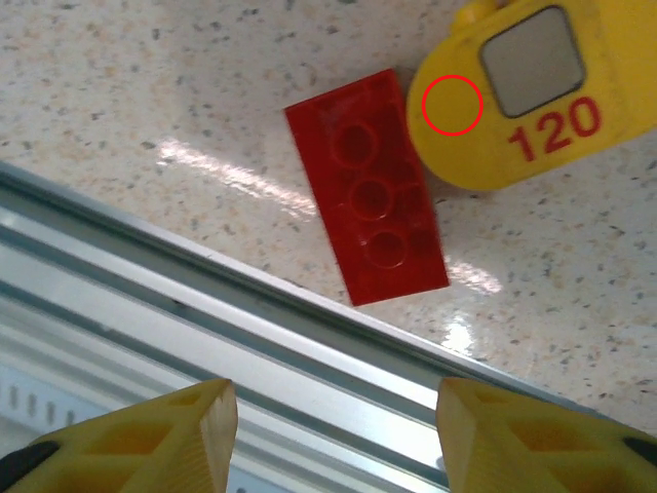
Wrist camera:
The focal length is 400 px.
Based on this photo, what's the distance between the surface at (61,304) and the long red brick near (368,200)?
15.4 centimeters.
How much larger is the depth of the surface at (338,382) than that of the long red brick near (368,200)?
5.1 centimeters.
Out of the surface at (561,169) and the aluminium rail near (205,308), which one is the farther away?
The aluminium rail near (205,308).
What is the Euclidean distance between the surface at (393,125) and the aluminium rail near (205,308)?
10.9 centimeters.
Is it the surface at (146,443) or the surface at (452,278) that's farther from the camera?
The surface at (452,278).
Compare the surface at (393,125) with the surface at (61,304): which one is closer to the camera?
The surface at (393,125).
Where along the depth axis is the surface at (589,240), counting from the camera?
12.9 centimeters.
